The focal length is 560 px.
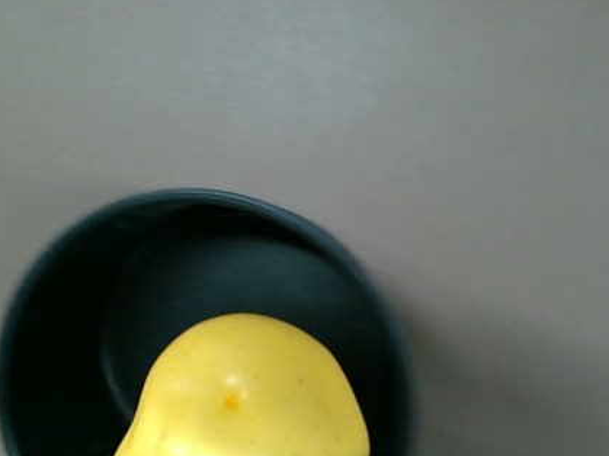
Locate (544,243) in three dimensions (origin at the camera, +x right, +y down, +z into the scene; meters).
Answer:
(0.115, 0.008, 0.275)

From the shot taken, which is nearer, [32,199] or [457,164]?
[457,164]

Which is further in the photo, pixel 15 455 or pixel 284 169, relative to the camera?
pixel 284 169

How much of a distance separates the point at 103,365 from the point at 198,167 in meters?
0.115

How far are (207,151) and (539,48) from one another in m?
0.166

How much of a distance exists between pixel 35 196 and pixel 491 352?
0.255 metres

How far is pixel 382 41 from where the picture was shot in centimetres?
28.0

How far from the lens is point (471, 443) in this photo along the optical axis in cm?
28.3

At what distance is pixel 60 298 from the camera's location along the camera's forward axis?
0.788 feet

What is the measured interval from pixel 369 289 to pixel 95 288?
135mm

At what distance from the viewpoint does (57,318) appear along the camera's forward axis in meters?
0.244

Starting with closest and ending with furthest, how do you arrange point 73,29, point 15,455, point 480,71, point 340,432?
point 340,432 < point 15,455 < point 480,71 < point 73,29

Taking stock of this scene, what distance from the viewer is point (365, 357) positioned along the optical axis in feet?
0.932

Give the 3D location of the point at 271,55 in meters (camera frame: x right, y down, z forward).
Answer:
(-0.017, -0.085, 0.286)

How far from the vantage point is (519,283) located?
0.910 feet

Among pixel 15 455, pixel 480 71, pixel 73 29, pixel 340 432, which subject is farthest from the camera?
pixel 73 29

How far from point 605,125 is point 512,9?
0.226ft

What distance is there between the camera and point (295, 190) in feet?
0.940

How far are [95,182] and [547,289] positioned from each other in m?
0.237

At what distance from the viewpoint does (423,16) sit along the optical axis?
0.277m

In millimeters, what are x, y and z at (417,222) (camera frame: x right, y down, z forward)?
(55, -2, 281)

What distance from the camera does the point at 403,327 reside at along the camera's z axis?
28.4cm
